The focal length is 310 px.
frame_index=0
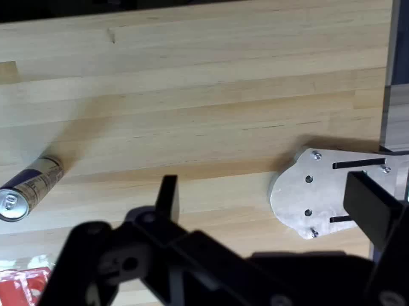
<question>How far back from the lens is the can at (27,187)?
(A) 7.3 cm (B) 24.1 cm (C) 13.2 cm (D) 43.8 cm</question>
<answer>D</answer>
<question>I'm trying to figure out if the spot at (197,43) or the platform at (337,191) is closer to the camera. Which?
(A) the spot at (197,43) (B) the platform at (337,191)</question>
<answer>A</answer>
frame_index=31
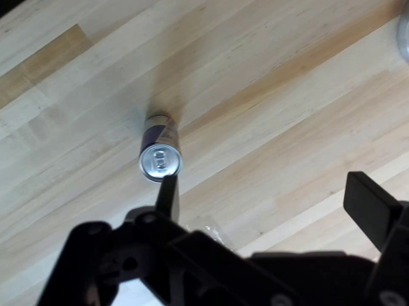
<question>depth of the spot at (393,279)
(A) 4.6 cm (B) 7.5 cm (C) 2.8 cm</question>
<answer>B</answer>
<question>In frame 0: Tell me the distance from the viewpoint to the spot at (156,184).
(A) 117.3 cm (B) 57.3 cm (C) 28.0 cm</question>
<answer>B</answer>
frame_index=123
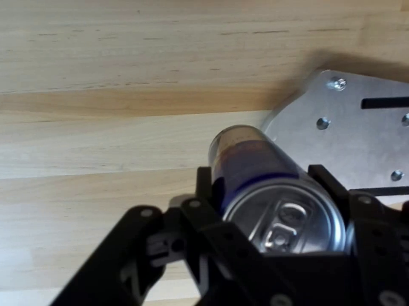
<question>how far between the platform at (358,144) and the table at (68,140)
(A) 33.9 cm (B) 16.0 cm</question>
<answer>A</answer>
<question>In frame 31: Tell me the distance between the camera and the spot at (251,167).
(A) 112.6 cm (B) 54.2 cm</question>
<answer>B</answer>
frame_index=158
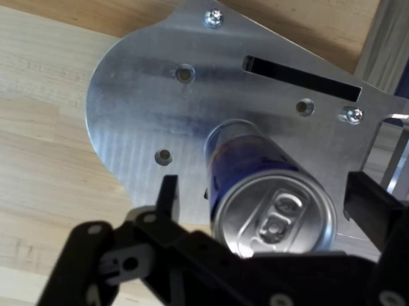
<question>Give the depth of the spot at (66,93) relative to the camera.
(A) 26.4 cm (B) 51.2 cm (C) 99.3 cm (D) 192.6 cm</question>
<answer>A</answer>
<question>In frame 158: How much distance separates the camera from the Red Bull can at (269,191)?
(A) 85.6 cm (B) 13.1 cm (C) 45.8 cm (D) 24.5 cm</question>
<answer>B</answer>
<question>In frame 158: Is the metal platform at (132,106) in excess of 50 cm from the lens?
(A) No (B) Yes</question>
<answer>A</answer>
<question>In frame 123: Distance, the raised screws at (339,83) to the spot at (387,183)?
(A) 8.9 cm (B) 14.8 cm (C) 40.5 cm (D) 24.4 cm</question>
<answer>B</answer>
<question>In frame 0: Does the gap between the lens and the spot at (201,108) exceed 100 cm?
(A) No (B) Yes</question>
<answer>A</answer>
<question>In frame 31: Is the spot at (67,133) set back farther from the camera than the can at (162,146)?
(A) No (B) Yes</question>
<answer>B</answer>
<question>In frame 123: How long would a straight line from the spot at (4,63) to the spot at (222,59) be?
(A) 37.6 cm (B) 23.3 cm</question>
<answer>B</answer>
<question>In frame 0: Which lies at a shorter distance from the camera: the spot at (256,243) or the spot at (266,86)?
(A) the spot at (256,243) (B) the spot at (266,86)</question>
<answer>B</answer>
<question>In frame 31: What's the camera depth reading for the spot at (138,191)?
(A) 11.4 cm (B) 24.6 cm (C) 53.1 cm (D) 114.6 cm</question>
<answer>C</answer>
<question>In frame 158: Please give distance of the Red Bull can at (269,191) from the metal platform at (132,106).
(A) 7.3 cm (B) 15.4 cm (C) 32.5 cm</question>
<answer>B</answer>
